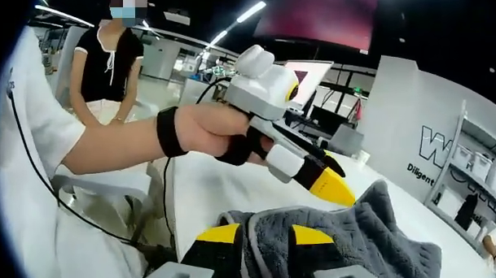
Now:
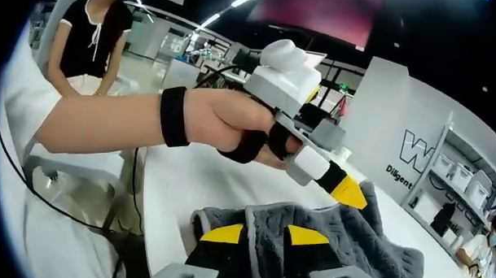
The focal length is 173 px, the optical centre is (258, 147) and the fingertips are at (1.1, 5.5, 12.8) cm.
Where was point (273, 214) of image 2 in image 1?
[289, 215]
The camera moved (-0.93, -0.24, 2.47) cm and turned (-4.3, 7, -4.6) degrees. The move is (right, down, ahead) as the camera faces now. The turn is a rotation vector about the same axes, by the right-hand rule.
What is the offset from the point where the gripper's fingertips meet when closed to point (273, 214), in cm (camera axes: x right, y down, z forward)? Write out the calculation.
Match in image 1: (289, 215)
Lens distortion: too large to triangulate
Depth ≈ 15.8 cm
Right of the camera ≈ 1.4 cm
Down from the camera ≈ 6.5 cm
Offset = (right, down, depth) - fingertips = (1.4, 6.5, 15.8) - (1.1, 5.5, 12.8) = (0.3, 1.0, 3.0) cm
Between the fingers? no
